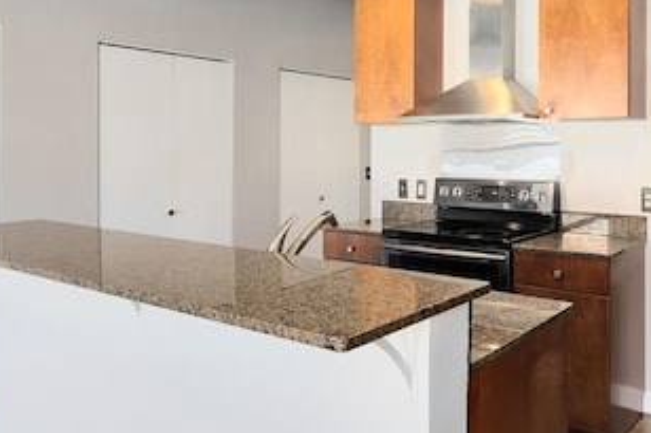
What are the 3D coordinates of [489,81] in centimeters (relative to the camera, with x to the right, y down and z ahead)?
(88, -72, 341)

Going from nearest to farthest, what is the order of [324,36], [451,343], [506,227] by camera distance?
[451,343], [506,227], [324,36]

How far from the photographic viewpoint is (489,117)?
3245 mm

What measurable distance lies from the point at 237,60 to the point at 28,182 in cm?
177

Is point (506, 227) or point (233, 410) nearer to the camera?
point (233, 410)

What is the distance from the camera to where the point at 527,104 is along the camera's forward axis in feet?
10.8

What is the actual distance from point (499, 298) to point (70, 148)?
9.84 feet

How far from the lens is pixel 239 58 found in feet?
16.4

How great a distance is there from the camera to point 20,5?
374cm

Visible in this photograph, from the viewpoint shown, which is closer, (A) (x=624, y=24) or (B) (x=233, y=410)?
(B) (x=233, y=410)

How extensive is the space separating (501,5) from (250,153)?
2409 millimetres

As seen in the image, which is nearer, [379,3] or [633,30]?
[633,30]

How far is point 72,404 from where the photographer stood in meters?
2.24

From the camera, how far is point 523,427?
1610mm

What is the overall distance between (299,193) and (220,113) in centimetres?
104

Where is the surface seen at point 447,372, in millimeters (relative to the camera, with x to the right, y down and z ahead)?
(240, 298, 1319)

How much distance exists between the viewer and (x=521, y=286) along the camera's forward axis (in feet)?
9.81

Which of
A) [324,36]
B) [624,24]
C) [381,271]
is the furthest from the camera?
[324,36]

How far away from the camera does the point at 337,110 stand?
5879 millimetres

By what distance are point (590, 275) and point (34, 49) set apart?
3.21m

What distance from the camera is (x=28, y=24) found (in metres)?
3.80

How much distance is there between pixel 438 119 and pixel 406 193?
0.73 metres

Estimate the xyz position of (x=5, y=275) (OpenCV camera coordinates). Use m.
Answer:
(-1.10, 0.19, 2.46)
